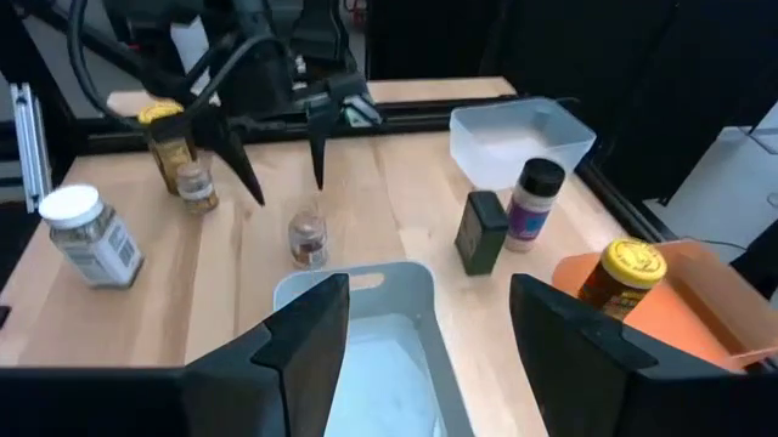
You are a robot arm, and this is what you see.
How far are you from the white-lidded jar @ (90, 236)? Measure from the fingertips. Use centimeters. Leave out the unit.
37.4
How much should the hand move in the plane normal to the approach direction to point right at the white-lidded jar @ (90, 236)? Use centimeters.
left: 28.4; down: 8.2
